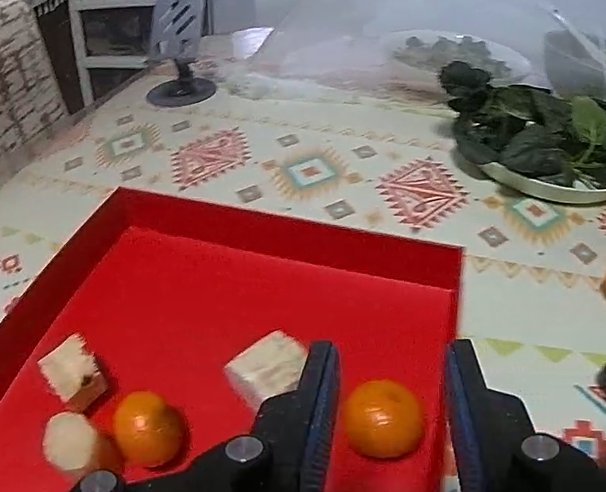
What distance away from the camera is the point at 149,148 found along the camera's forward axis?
1.424 feet

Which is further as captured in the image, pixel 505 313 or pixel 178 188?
pixel 178 188

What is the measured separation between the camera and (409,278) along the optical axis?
0.291 meters

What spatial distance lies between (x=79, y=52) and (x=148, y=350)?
1542 millimetres

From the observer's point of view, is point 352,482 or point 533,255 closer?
point 352,482

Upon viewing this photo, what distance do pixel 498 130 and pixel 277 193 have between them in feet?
0.635

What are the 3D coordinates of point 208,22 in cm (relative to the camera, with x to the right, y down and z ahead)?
(-34.7, -75.0, 153.2)

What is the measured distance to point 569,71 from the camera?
17.19 inches

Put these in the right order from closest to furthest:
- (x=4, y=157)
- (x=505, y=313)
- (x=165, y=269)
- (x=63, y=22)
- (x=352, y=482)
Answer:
(x=352, y=482), (x=505, y=313), (x=165, y=269), (x=4, y=157), (x=63, y=22)

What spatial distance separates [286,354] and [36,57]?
660mm

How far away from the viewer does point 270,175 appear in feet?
1.298

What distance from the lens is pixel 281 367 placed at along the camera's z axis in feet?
0.701

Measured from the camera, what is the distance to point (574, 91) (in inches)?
17.35

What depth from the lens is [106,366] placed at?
25.0 centimetres

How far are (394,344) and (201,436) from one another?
4.48 inches

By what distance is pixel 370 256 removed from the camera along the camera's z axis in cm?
29.1

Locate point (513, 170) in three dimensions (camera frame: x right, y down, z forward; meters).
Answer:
(0.165, -0.060, 0.357)

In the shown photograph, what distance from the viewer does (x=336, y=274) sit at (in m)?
0.301

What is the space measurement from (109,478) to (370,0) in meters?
0.532

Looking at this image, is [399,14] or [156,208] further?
[399,14]

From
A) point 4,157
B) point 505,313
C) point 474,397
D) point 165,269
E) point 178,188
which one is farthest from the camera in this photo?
point 4,157

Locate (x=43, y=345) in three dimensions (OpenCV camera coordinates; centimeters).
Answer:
(-15.7, 5.9, 25.8)

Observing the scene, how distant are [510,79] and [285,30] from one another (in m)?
0.265
